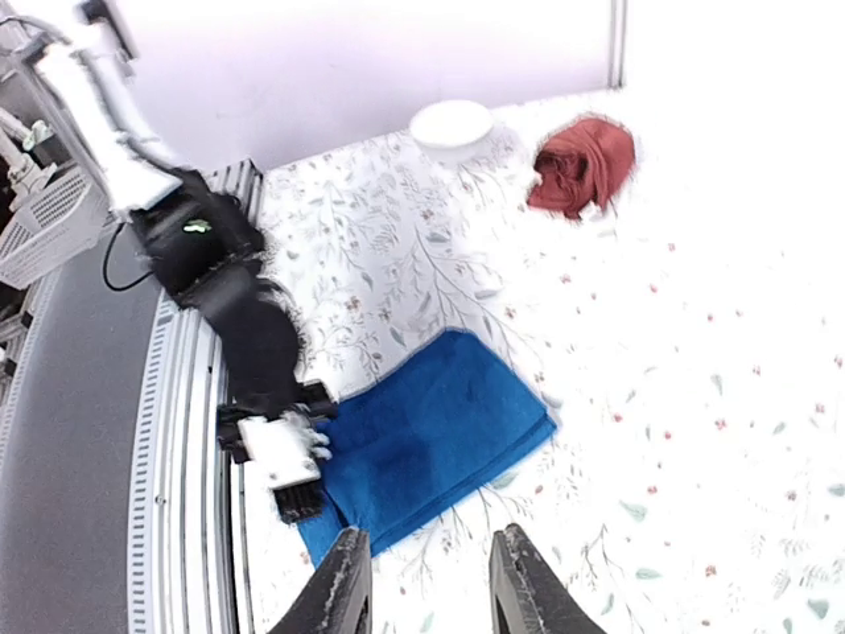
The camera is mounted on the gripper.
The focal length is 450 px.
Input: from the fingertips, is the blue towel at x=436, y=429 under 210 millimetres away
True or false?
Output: False
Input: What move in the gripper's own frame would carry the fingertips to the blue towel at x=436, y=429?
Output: Right: 11 millimetres, down: 189 millimetres, forward: 267 millimetres
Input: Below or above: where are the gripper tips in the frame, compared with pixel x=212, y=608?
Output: Above
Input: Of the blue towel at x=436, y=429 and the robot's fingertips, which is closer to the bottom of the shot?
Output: The robot's fingertips
